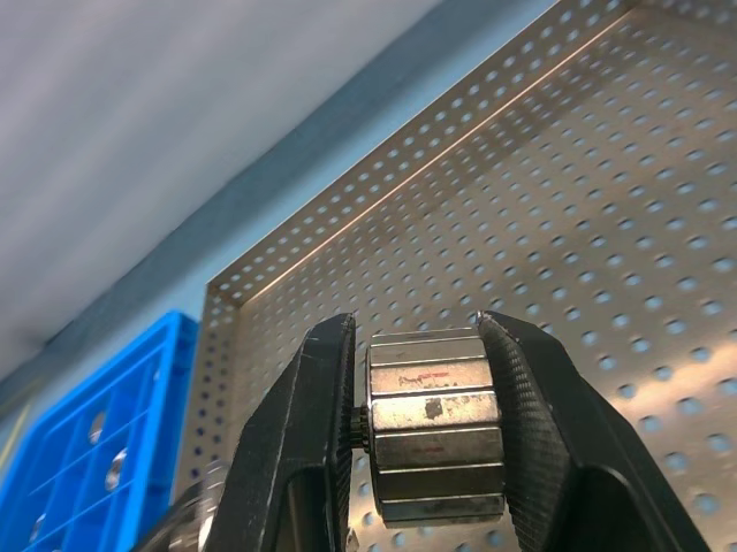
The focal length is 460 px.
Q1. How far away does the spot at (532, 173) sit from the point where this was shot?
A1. I'd estimate 30.4 cm.

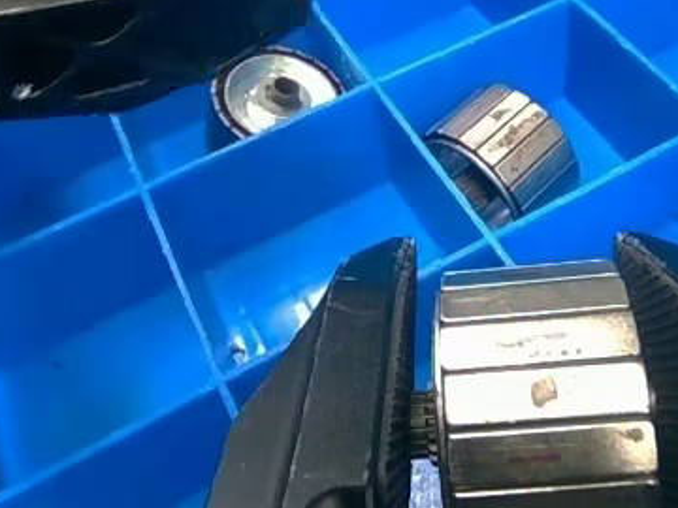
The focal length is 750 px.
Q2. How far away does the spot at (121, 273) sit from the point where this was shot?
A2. I'd estimate 18.1 cm.

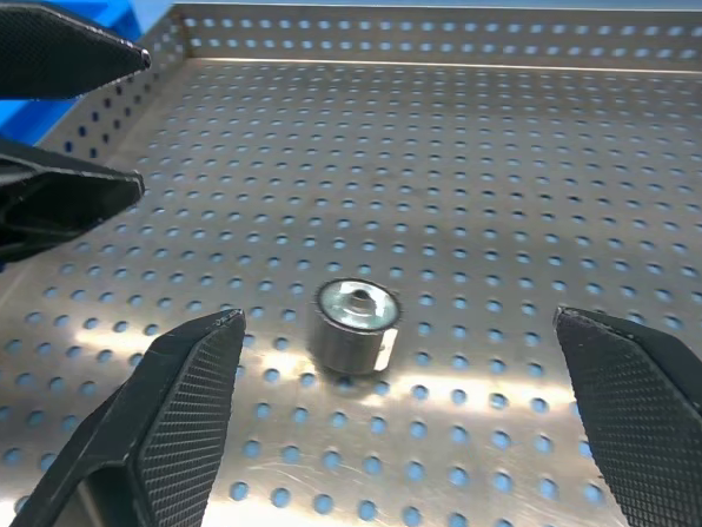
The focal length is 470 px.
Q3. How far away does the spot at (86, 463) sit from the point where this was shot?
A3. I'd estimate 5.5 cm.

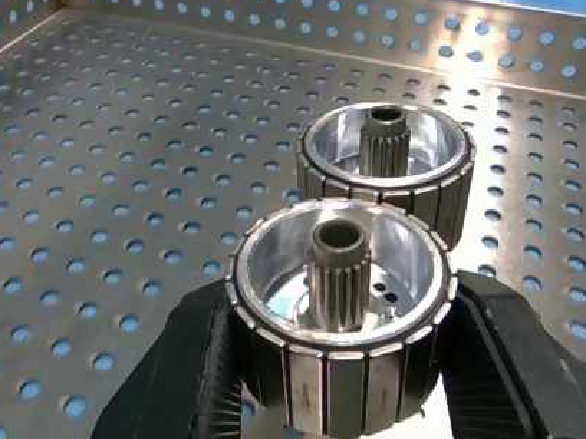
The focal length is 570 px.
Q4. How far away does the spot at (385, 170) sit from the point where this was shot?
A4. I'd estimate 11.3 cm.

